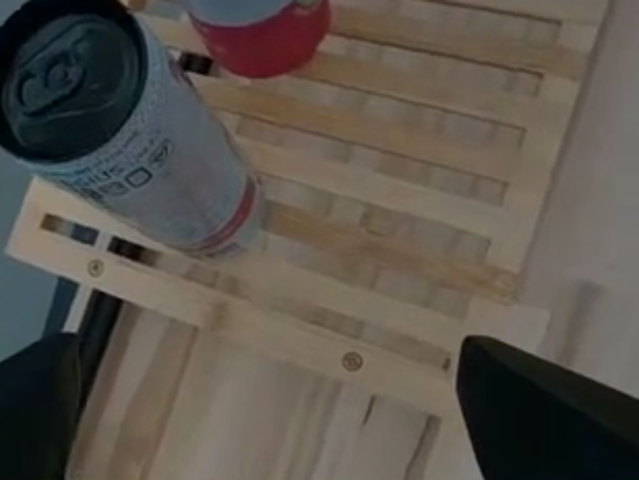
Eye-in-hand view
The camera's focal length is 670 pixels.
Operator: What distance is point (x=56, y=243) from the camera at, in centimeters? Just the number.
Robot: 34.4
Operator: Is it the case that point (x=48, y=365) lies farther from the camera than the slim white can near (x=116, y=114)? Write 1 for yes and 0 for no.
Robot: 0
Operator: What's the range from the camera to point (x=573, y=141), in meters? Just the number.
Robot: 0.488
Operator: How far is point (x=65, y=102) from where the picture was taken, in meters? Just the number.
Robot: 0.185
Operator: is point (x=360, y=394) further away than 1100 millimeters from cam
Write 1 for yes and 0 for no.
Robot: 0
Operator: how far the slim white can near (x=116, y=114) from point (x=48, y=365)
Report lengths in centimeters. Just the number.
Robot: 11.2
